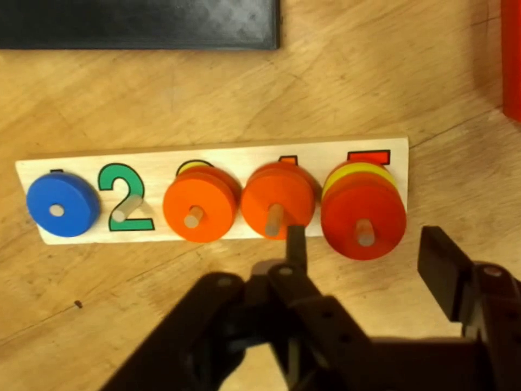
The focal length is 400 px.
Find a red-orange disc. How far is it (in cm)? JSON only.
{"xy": [280, 186], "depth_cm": 18.9}
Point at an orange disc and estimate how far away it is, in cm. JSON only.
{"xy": [197, 189], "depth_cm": 19.2}
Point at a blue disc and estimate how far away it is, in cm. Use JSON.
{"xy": [63, 201], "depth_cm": 21.1}
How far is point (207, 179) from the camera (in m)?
0.192
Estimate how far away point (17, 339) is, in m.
0.283
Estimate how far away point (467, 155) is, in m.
0.204
